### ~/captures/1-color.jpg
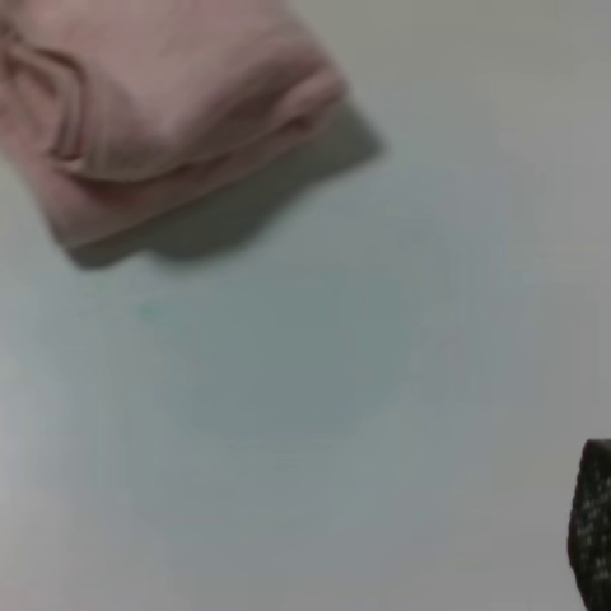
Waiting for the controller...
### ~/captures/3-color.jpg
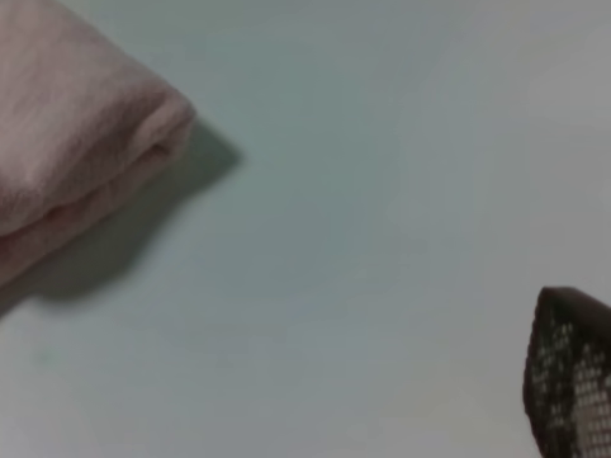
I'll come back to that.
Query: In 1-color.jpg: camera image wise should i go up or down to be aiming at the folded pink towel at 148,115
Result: up
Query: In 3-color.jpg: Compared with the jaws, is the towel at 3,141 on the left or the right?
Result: left
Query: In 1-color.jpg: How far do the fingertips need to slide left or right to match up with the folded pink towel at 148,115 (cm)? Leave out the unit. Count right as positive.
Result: -5.3
